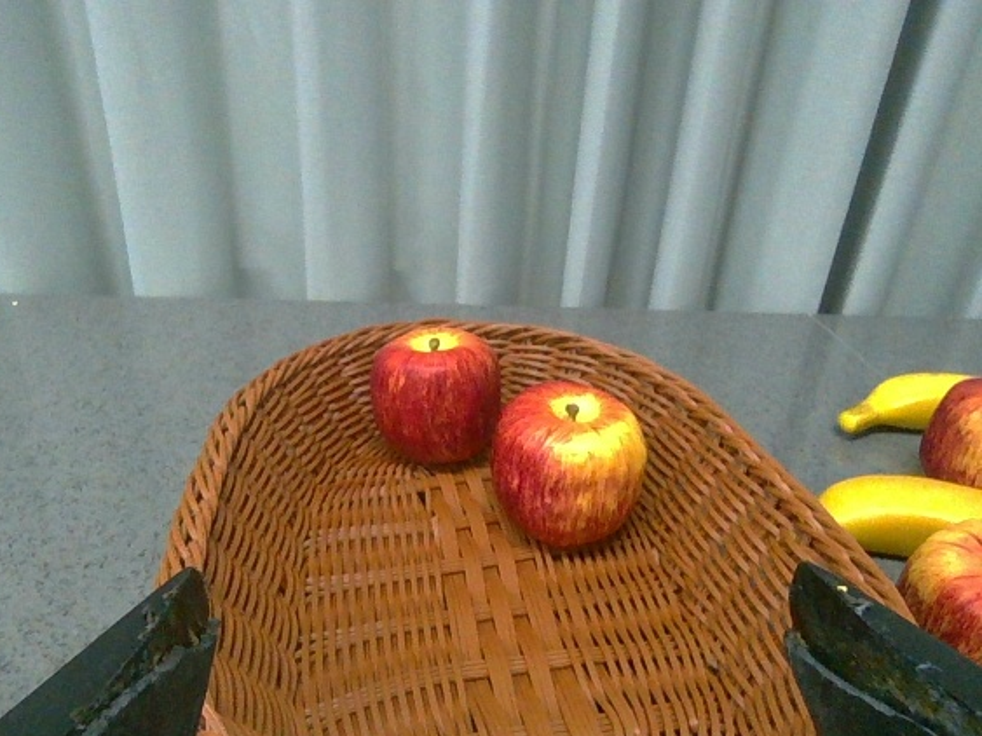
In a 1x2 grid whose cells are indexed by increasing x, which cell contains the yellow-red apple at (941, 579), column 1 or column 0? column 1
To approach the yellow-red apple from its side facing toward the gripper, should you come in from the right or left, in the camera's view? left
